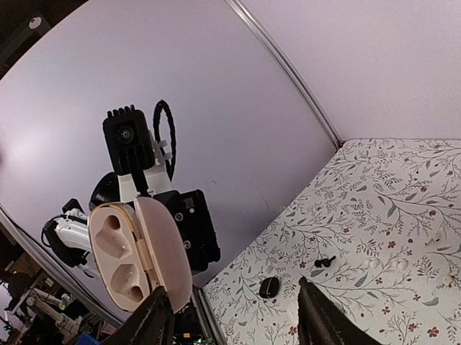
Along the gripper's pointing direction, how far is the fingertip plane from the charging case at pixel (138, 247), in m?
0.009 metres.
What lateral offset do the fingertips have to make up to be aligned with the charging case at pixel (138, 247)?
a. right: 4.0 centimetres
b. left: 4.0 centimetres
b.
